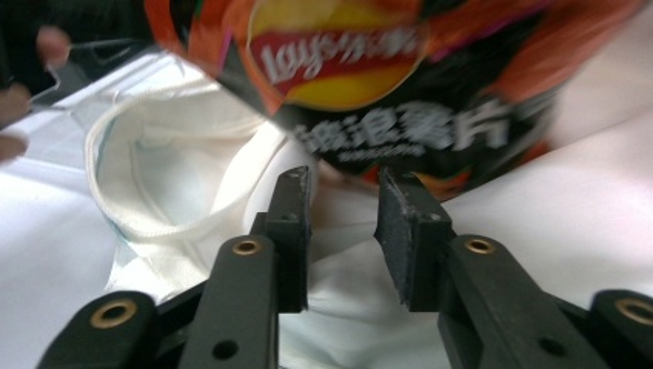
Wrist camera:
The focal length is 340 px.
* **3D dist pixel (430, 291) to pixel (555, 51) (millimeters):** 87
* **nearer of pixel (26, 251) and pixel (555, 51):** pixel (555, 51)
* **pixel (265, 108) observed depth (millimeters):** 143
* **pixel (430, 291) z distance from camera (millimeters):** 81
